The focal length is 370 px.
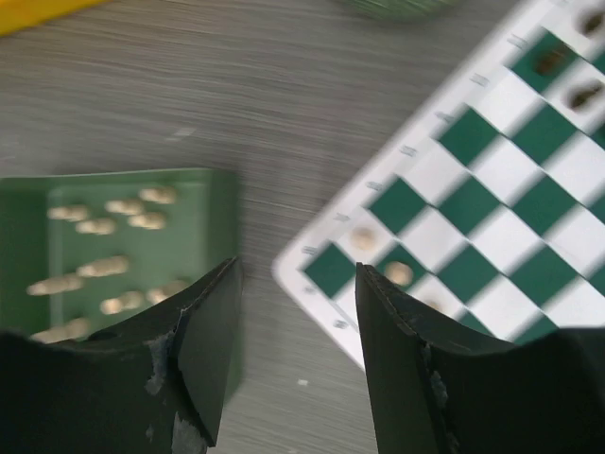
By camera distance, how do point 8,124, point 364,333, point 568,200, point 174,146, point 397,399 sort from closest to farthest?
1. point 397,399
2. point 364,333
3. point 568,200
4. point 174,146
5. point 8,124

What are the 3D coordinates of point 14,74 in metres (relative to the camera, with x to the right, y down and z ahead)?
(-0.284, -0.149, 0.359)

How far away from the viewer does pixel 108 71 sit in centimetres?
33.9

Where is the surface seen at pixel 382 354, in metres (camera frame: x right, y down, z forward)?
(0.021, 0.034, 0.099)

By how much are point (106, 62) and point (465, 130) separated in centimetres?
32.1

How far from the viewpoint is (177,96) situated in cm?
32.7

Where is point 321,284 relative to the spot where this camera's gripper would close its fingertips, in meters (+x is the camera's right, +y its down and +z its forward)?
(0.017, 0.029, 0.154)

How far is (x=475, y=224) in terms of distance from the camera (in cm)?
27.8

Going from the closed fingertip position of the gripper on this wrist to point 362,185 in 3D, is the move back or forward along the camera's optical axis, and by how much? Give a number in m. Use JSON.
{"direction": "forward", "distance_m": 0.145}

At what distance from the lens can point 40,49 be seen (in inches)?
13.89

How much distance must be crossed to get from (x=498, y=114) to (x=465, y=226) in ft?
0.28

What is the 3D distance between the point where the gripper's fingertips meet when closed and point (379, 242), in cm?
15.7

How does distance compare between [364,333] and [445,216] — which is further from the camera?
[445,216]

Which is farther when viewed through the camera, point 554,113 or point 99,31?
point 99,31

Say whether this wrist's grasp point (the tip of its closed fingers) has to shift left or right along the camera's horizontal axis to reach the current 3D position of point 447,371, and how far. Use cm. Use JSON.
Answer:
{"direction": "right", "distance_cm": 2.4}

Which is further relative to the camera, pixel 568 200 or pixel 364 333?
pixel 568 200

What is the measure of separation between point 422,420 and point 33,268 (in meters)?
0.38

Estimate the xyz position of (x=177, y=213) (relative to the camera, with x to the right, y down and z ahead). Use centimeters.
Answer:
(-11.2, -1.2, 32.8)

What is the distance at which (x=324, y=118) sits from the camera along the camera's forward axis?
301mm

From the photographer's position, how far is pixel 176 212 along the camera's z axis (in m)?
0.33

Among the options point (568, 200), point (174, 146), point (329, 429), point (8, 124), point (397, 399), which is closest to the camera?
point (397, 399)

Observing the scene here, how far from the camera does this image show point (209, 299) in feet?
0.34

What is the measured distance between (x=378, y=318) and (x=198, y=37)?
0.31 m

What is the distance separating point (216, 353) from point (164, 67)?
0.30 meters

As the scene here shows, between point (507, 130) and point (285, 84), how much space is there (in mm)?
176

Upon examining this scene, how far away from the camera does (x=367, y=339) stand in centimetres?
12.1

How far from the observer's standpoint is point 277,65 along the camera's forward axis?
1.010ft
